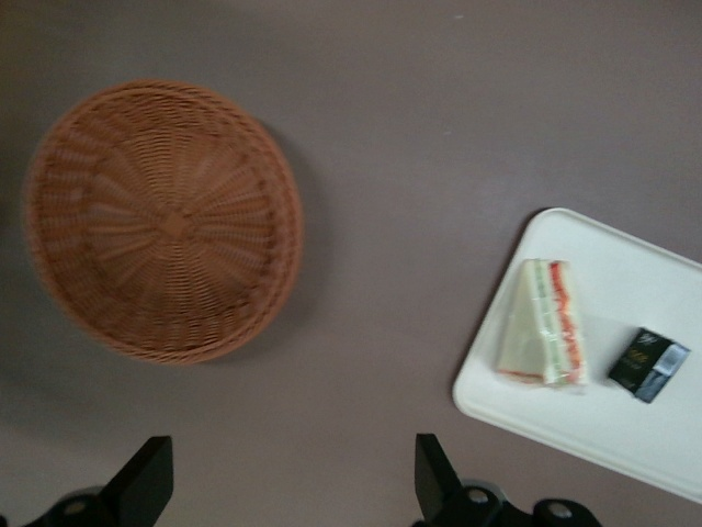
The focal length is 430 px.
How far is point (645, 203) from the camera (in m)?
0.47
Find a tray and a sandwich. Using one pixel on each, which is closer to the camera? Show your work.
Tray: pixel (614, 429), depth ≈ 51.5 cm
Sandwich: pixel (544, 335), depth ≈ 42.9 cm
Depths: 42.9 < 51.5
Closer: sandwich
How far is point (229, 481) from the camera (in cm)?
53.9
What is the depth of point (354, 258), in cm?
49.0
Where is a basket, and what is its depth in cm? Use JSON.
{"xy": [166, 220], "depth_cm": 47.5}
